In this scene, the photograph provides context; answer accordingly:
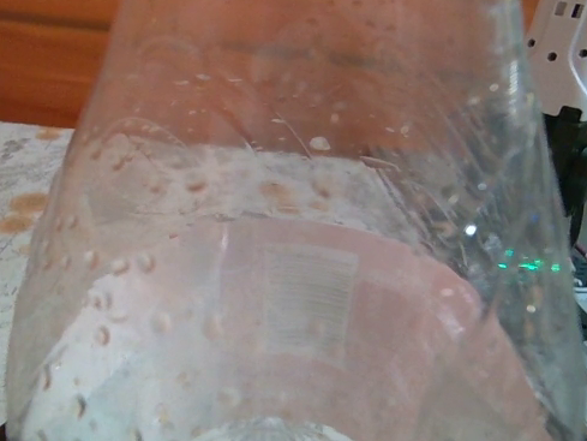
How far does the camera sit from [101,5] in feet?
1.870

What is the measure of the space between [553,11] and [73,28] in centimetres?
53.6

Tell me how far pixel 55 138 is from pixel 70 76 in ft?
0.344

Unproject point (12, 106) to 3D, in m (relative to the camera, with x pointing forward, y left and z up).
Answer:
(0.615, 0.382, 0.155)

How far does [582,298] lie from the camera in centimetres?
40.6

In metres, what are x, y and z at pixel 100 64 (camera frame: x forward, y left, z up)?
(0.600, 0.254, 0.205)

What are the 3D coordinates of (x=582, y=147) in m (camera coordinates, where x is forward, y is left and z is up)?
(0.335, -0.204, 0.052)

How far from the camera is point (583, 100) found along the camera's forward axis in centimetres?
32.0

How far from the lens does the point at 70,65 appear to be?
59.9cm

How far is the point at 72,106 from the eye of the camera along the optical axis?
2.043 ft

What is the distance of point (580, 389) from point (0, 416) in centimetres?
34.2

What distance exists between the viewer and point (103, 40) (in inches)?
23.17

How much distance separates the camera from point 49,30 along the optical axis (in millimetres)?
578

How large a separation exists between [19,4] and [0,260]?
394 mm

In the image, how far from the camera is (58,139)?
21.77 inches

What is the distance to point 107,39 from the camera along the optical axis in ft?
1.926
